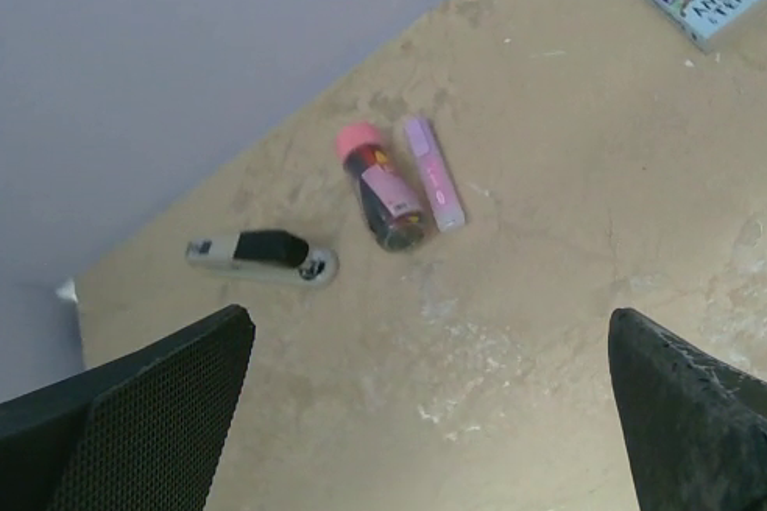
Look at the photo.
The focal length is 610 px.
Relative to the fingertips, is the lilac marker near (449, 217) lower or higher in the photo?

higher

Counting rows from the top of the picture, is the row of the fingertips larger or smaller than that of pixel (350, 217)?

larger

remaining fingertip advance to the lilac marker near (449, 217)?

about 25.5 centimetres

